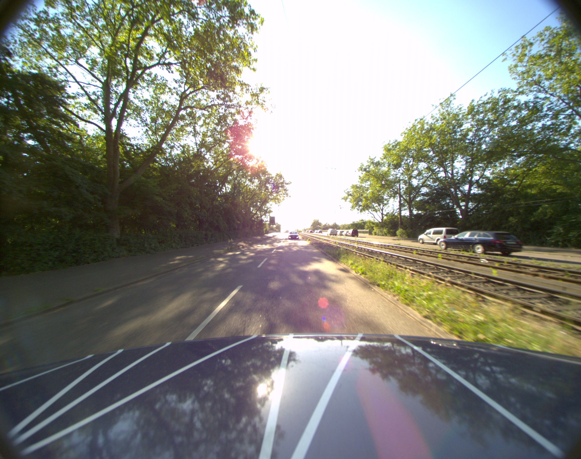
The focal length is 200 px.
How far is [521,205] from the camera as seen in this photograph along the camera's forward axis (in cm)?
1907

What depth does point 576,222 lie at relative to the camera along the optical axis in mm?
14822

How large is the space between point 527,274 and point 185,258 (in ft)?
51.8

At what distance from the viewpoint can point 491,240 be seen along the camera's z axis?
11901mm

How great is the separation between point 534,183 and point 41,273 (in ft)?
159

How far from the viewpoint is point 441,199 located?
91.0 ft

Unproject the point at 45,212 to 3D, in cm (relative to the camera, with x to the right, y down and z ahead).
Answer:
(-959, -76, 796)

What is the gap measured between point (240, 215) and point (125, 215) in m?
23.9

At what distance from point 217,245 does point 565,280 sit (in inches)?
910

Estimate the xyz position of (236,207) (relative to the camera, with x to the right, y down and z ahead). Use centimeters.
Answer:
(-788, -341, 2908)

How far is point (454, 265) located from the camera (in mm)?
8732

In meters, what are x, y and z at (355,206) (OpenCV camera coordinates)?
(13.61, -5.43, 43.45)

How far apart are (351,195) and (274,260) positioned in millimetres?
42666

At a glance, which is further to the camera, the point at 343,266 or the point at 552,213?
the point at 552,213

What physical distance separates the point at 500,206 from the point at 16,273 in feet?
113

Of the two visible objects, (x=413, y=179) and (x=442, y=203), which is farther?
(x=413, y=179)

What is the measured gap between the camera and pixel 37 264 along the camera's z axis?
300 inches

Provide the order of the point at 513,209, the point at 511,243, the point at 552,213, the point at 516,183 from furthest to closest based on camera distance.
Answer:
the point at 516,183 > the point at 513,209 > the point at 552,213 > the point at 511,243

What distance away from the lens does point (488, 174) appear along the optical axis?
2779 centimetres

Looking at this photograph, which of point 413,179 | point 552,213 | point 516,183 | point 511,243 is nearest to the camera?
point 511,243

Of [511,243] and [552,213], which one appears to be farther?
[552,213]

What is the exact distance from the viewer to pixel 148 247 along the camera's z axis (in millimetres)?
13353

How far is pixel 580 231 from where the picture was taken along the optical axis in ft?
48.0
